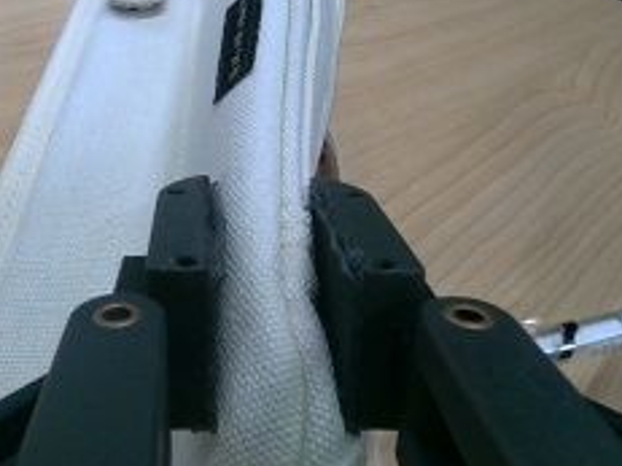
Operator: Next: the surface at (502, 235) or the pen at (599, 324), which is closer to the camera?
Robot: The pen at (599, 324) sits closer.
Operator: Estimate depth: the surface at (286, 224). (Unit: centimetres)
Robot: Somewhere near 10.7 centimetres.
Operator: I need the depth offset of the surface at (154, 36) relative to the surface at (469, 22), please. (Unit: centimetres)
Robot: Roughly -15.5 centimetres.
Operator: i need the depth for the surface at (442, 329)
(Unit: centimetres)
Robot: The depth is 7.6 centimetres.
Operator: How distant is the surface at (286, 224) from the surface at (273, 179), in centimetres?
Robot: Just about 1.3 centimetres.
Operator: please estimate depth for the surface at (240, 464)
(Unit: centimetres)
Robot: Depth: 8.8 centimetres.
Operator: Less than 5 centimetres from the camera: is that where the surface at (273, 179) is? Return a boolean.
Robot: false
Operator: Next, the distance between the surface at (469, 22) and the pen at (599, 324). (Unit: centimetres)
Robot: ~25.8 centimetres
